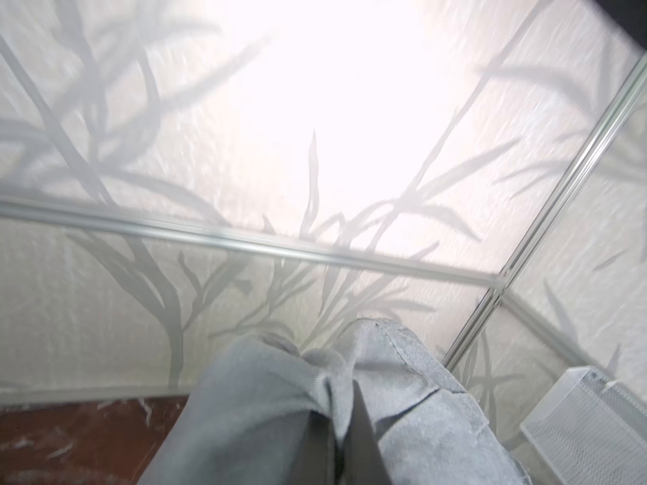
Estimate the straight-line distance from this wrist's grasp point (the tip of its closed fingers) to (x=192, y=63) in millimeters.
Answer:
448

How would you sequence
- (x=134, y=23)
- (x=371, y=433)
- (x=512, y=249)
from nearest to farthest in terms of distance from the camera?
(x=371, y=433) → (x=134, y=23) → (x=512, y=249)

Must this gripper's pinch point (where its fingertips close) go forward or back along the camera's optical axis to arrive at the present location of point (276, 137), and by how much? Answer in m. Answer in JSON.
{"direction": "forward", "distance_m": 0.365}

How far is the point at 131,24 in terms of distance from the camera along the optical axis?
35.8 centimetres

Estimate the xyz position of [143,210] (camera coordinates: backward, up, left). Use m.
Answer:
(-0.467, 0.049, 0.290)

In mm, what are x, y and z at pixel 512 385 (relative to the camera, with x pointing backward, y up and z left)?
(-714, -370, -523)

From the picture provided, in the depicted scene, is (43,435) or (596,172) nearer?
(43,435)

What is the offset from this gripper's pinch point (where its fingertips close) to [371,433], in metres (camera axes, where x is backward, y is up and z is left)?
(0.026, 0.005, -0.006)

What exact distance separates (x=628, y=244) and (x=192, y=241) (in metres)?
0.879

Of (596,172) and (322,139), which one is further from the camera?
(596,172)

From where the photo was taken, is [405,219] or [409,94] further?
[405,219]

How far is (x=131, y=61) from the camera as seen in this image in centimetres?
37.5

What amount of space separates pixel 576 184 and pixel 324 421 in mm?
847

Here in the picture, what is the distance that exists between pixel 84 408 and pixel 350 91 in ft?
2.455

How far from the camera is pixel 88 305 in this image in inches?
20.68

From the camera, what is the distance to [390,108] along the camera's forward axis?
1.555 feet

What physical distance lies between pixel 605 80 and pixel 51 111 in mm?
985

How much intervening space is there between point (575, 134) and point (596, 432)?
0.591 m

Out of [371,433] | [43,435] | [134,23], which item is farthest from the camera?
[43,435]

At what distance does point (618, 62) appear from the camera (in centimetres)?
52.1

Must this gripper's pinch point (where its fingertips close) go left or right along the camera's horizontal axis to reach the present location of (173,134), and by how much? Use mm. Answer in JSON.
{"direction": "left", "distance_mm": 229}

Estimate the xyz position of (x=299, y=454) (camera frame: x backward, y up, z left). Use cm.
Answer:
(-6.4, -4.6, 0.5)

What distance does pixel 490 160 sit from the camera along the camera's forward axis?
572mm

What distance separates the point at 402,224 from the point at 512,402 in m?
0.574

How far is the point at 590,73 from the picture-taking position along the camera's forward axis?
20.52 inches

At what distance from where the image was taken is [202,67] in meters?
0.394

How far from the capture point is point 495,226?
0.672m
